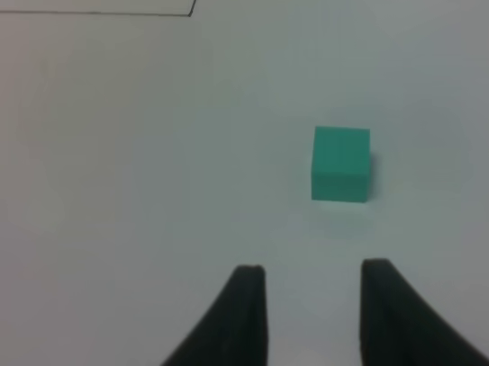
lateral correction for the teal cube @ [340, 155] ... right
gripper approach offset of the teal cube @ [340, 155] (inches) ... 9.9
